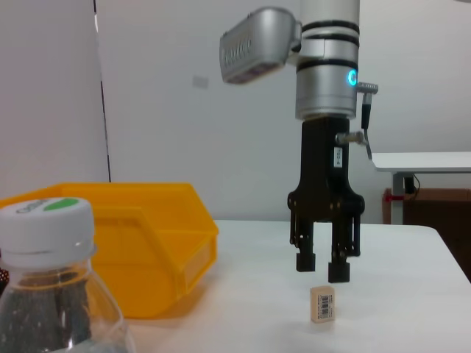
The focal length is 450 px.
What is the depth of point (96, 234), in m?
0.442
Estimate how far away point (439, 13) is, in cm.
240.7
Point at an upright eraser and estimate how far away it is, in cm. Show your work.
Pixel: (322, 303)
Endpoints: (322, 286), (322, 322)
Size in pixels = 322 − 286 = 36 px
True size ≈ 3.6 cm
Distance = focal length × true size / size in pixels = 450 × 3.6 / 36 = 45.0 cm
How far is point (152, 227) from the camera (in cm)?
41.8
